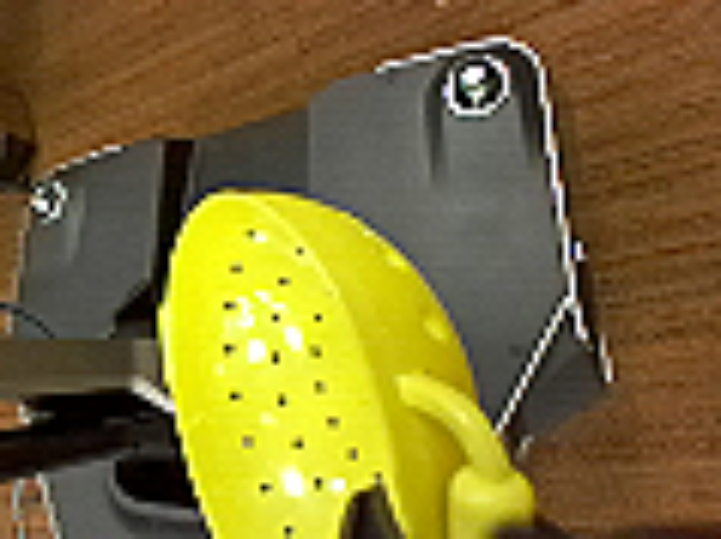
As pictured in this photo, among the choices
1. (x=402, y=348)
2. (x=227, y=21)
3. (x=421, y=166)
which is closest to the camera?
(x=402, y=348)

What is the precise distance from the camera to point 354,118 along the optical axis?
0.534 meters

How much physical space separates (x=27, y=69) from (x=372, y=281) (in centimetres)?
120.6

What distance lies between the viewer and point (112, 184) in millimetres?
658

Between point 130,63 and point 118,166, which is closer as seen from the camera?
point 118,166

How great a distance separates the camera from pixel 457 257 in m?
0.457

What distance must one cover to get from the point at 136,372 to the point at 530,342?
11.50 inches

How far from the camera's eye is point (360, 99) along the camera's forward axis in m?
0.535

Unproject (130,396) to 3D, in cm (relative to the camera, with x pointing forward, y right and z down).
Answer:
(43.9, -18.5, 10.3)

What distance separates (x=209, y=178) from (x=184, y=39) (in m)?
0.424

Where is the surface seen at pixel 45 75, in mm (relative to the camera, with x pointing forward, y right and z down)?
(1064, -614, -379)

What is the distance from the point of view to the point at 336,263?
0.512ft

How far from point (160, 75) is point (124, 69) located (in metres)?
0.098

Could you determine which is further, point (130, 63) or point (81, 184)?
point (130, 63)

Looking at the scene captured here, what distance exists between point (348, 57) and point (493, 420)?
0.553m

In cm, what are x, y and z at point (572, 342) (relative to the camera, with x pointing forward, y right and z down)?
(41.5, 16.0, 5.5)

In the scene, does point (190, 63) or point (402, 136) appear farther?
point (190, 63)

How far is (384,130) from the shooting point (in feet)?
1.695

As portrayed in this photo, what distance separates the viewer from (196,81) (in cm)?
90.4

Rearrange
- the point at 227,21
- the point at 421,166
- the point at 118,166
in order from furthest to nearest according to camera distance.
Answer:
the point at 227,21, the point at 118,166, the point at 421,166

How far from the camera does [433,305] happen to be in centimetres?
17.2

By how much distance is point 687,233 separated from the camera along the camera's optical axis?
0.565 meters

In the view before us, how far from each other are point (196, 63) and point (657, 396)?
2.708ft
